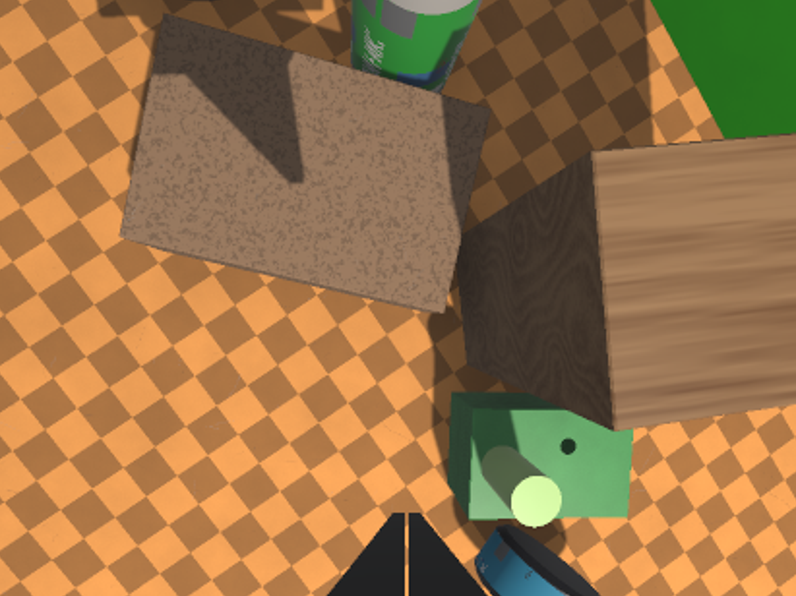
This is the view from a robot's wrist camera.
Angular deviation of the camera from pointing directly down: 6 degrees
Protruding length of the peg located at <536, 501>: 5.8 cm
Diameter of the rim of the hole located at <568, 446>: 1.0 cm
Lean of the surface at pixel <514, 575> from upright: 38 degrees
